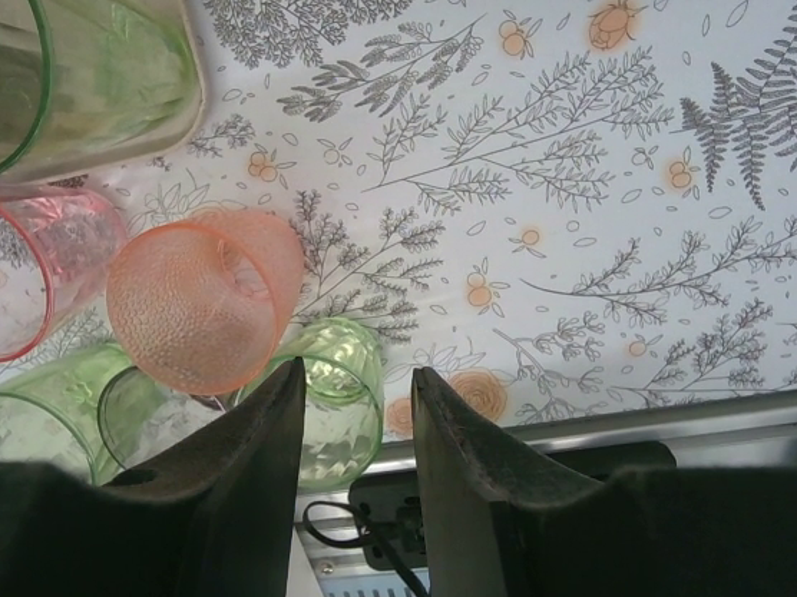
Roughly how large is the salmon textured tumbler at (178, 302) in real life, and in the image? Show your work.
True size ~ 8.2 cm
Endpoints: (108, 302), (296, 302)
Size in pixels = 296 - 108 = 188 px
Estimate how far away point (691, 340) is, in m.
0.311
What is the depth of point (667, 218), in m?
0.292
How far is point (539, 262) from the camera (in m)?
0.308
